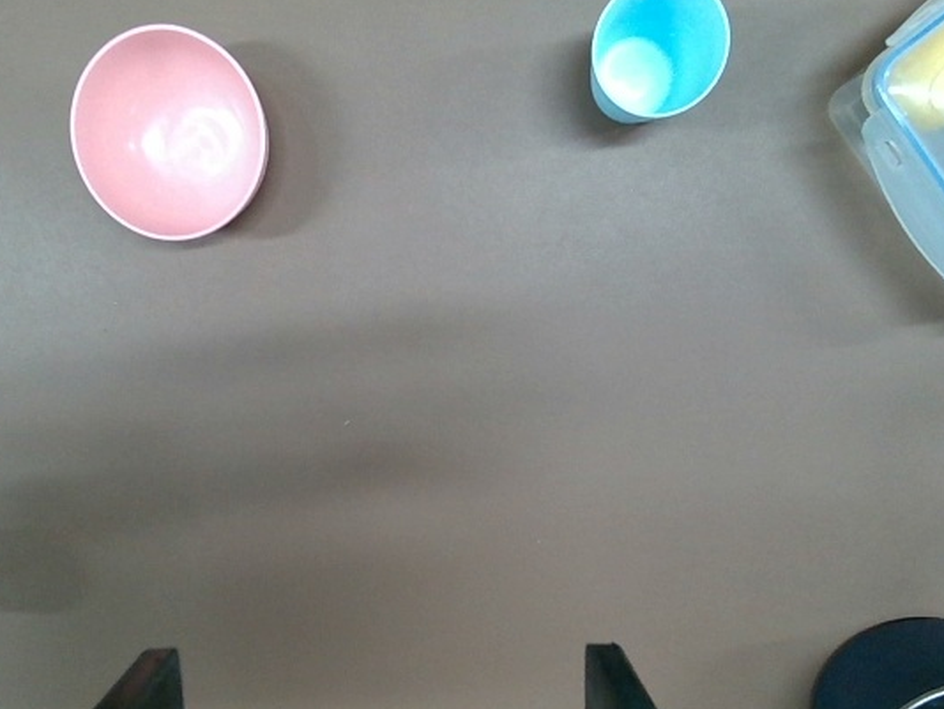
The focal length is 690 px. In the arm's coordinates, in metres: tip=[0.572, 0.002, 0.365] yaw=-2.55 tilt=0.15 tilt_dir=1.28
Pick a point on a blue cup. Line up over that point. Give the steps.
Blue cup: pixel (662, 38)
Spot straight below the gripper: (470, 380)
Gap right in the image ~ 0.125 m
Gap up in the image ~ 0.231 m
Image right, in the arm's axes = (cos(yaw), sin(yaw)) = (cos(-2.55), sin(-2.55)) = (-0.830, -0.558)
Image up, in the arm's axes = (-sin(yaw), cos(yaw)) = (0.558, -0.830)
Move = gap right * image right + gap up * image up = 0.125 * (-0.830, -0.558) + 0.231 * (0.558, -0.830) = (0.025, -0.261) m
Target = tip + move = (0.572, 0.002) + (0.025, -0.261) = (0.597, -0.259) m
Distance to move = sqrt(0.025**2 + (-0.261)**2) = 0.262 m
Lined up before moving (within 0.02 m)? 0.262 >= 0.02, so no
